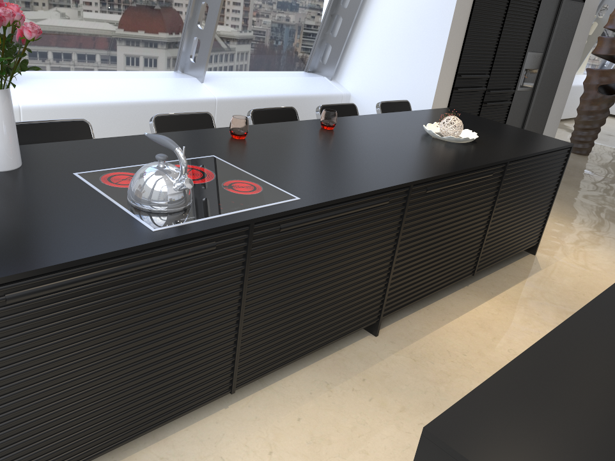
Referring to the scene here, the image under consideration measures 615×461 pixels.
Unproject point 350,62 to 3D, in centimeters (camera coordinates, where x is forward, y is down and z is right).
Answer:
(572, -169, 43)

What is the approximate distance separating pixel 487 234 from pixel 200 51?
9.16ft

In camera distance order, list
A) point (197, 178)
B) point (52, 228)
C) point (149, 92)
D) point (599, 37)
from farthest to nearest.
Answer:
point (599, 37) → point (149, 92) → point (197, 178) → point (52, 228)

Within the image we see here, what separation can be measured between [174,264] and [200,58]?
336cm

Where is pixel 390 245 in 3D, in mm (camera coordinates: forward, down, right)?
(2683, 71, 394)

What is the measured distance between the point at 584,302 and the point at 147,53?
3.75 metres

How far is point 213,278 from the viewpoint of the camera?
1922 millimetres

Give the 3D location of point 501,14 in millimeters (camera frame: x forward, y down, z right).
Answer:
(5319, -2018, 1809)

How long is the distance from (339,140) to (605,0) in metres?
8.54

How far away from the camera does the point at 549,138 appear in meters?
3.93

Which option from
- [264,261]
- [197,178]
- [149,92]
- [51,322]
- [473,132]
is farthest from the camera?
[149,92]

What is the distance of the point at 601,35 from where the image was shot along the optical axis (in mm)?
10381

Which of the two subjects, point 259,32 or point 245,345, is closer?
point 245,345

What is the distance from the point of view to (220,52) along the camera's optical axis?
201 inches

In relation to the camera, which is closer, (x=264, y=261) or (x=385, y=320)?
(x=264, y=261)

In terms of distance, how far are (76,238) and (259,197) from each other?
0.71 metres

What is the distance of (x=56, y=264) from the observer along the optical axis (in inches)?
58.4

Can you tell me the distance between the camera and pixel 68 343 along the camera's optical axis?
1.62 metres

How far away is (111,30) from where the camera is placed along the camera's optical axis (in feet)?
14.1

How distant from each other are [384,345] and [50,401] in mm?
1679

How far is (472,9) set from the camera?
4.96 meters

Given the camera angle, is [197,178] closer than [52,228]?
No

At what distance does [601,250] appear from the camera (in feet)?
14.8
